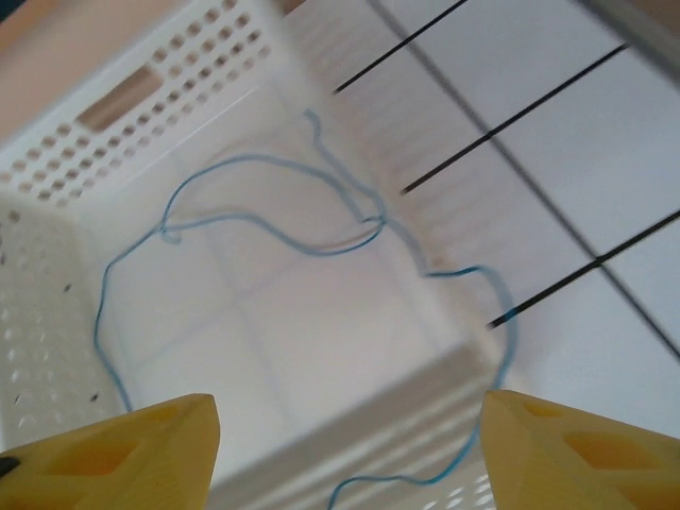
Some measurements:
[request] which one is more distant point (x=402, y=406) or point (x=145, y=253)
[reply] I'd go with point (x=145, y=253).
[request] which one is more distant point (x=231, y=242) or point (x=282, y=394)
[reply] I'd go with point (x=231, y=242).
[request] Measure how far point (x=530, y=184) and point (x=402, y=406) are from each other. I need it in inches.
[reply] approx 5.9 in
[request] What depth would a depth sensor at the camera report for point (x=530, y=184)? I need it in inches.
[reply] 9.8 in.
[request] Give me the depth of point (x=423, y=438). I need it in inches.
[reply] Its depth is about 9.1 in.
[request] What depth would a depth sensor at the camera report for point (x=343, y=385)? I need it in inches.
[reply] 10.0 in or so.
